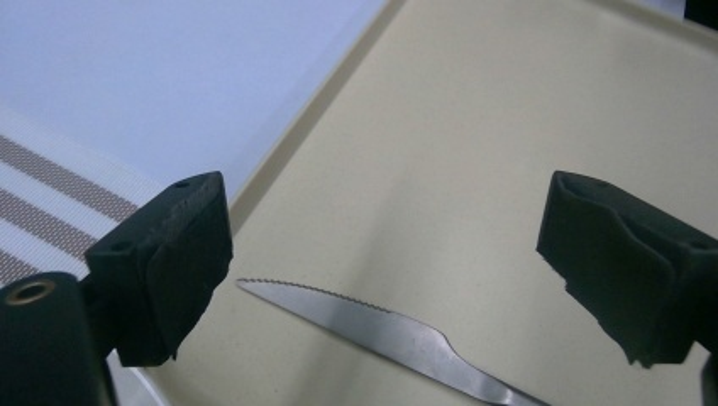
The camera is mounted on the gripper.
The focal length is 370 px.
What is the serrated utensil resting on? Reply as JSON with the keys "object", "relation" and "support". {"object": "knife", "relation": "on", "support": "tray"}
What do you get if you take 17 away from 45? 28
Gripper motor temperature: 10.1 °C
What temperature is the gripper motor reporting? 10.1 °C
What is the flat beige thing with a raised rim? It is a tray.
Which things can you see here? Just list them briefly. Knife, tray, striped cloth, black gripper fingers
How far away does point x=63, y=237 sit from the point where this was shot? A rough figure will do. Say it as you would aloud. seventeen centimetres
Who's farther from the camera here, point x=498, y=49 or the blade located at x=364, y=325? point x=498, y=49
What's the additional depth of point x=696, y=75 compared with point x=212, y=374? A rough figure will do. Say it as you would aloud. thirteen centimetres
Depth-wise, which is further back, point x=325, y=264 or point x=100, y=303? point x=325, y=264
